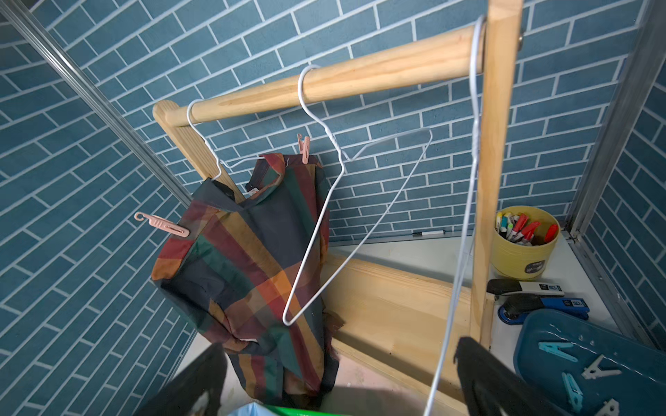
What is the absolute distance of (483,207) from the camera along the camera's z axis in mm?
215

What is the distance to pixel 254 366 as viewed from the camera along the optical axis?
56.5 cm

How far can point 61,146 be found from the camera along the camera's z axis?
585 mm

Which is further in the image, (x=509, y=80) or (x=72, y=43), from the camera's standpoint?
(x=72, y=43)

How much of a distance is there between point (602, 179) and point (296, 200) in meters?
0.690

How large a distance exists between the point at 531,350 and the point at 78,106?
1.222 m

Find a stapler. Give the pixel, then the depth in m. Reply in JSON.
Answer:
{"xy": [534, 299], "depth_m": 0.503}

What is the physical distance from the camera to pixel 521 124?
513 mm

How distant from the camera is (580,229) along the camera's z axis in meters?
0.624

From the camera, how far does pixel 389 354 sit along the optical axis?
1.843 feet

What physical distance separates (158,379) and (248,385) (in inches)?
15.56

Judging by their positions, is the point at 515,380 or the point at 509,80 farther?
the point at 509,80

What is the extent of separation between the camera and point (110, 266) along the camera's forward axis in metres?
0.651

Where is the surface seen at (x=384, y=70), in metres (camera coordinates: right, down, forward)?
(0.040, -0.110, 0.191)

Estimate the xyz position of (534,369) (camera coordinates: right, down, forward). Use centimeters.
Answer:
(39.2, 28.3, 46.1)

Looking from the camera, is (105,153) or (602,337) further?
(105,153)

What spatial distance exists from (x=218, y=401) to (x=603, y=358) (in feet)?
2.209

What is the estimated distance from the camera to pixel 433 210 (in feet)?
2.362
